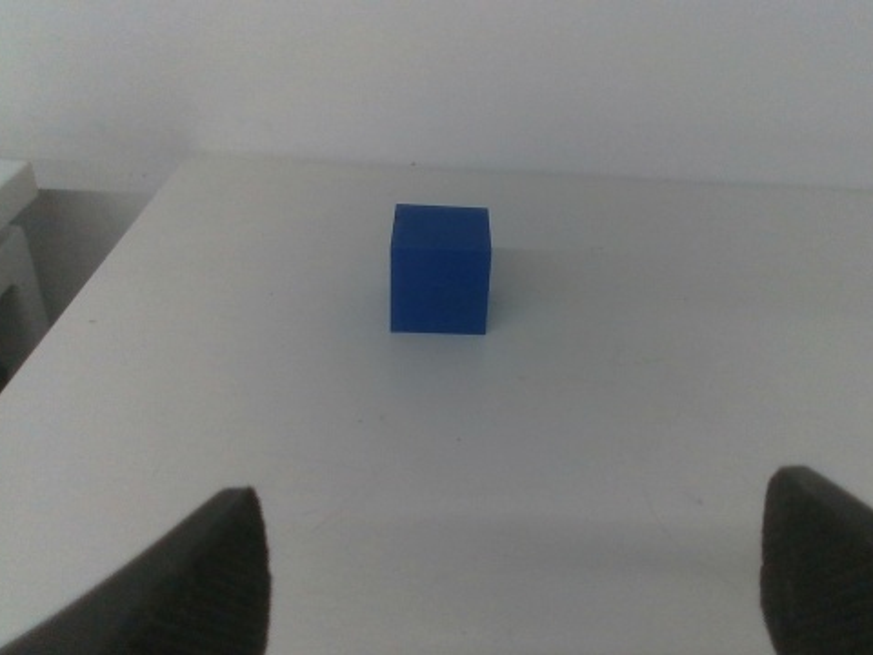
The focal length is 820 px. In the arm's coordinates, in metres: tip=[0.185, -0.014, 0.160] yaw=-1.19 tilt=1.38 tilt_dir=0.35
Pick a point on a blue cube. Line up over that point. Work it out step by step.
Blue cube: at (442, 242)
Going straight down, the gripper lands: below the picture
Gap right in the picture: about -0.020 m
Gap up in the picture: about 0.289 m
Picture right, in the arm's axes = (cos(yaw), sin(yaw)) = (cos(-1.19), sin(-1.19)) = (0.372, -0.928)
Picture up, in the arm's axes = (-sin(yaw), cos(yaw)) = (0.928, 0.372)
Move = gap right * picture right + gap up * picture up = -0.020 * (0.372, -0.928) + 0.289 * (0.928, 0.372) = (0.261, 0.126) m
New position = tip + move = (0.185, -0.014) + (0.261, 0.126) = (0.446, 0.112) m
Length of the move = sqrt(0.261^2 + 0.126^2) = 0.290 m
Already lined up (within 0.02 m)? 0.290 >= 0.02, so no
